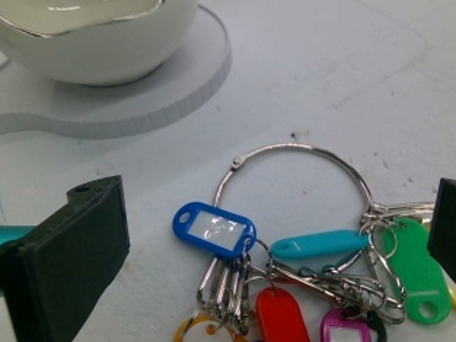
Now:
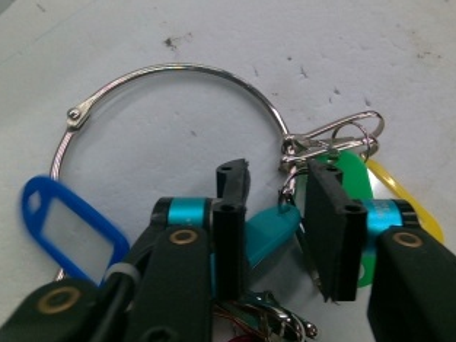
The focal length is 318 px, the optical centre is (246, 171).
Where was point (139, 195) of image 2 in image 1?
[264, 225]
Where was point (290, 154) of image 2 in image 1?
[371, 214]
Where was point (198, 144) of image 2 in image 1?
[307, 200]
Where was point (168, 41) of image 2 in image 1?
[292, 134]
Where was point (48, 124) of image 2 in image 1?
[214, 173]
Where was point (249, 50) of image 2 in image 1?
[347, 145]
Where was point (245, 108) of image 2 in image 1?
[341, 182]
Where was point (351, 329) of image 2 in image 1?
out of view
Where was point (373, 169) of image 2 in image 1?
hidden
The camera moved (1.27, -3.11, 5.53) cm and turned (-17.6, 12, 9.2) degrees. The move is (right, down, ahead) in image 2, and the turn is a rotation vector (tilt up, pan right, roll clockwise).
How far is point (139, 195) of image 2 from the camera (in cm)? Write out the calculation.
Same point in image 1: (264, 225)
Lens distortion: small
Without the rotation = (264, 225) rotated by (17.6, -12, -9.2) degrees = (197, 128)
Parallax in y = 128 - 195 = -67 px
Pixels from centre = 128 - 171 = -43 px
Depth = (focal length * move down - pixels from centre * move ahead) / parallax = (318 * (-3.11) - (-43) * 5.53) / (-67) = (-988.98 - (-237.79)) / (-67) = -751.19 / (-67) = 11.2 cm
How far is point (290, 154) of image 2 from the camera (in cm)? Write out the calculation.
Same point in image 1: (371, 214)
Lens distortion: small
Without the rotation = (371, 214) rotated by (17.6, -12, -9.2) degrees = (297, 101)
Parallax in y = 101 - 154 = -53 px
Pixels from centre = 101 - 171 = -70 px
Depth = (focal length * move down - pixels from centre * move ahead) / parallax = (318 * (-3.11) - (-70) * 5.53) / (-53) = (-988.98 - (-387.1)) / (-53) = -601.88 / (-53) = 11.4 cm
